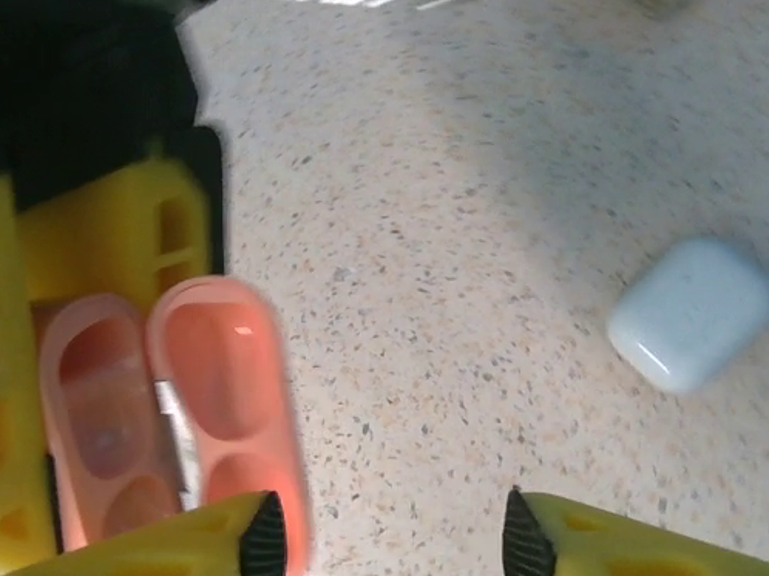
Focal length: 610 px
<question>In a list sorted by increasing x-coordinate, would an object exactly at the image centre come after or before the lid at (x=216, y=386)?</question>
<answer>After</answer>
<question>Would a gripper nudging the closed white case at (x=691, y=312) straight to the image's closest side edge push it right or left?</question>
<answer>Right</answer>
